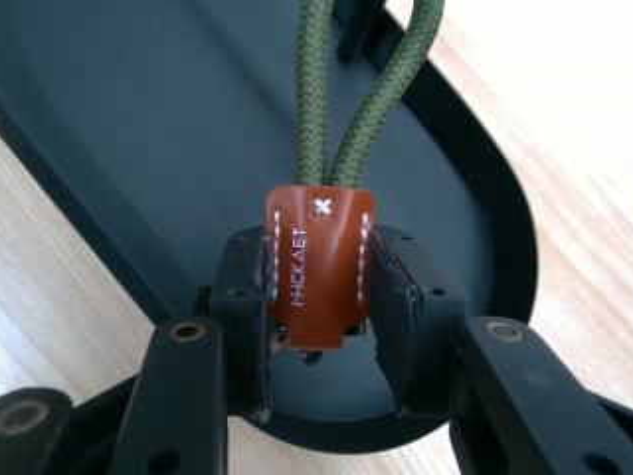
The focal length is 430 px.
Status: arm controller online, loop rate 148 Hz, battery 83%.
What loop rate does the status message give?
148 Hz
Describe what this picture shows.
A black gripper holds a brown tag attached to a green cord, above a dark tray with a rounded end on a light wooden surface.
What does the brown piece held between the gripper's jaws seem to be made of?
It seems to be made of leather, with white stitching.
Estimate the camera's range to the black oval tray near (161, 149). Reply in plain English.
The camera depth at the black oval tray near (161, 149) is 0.192 m.
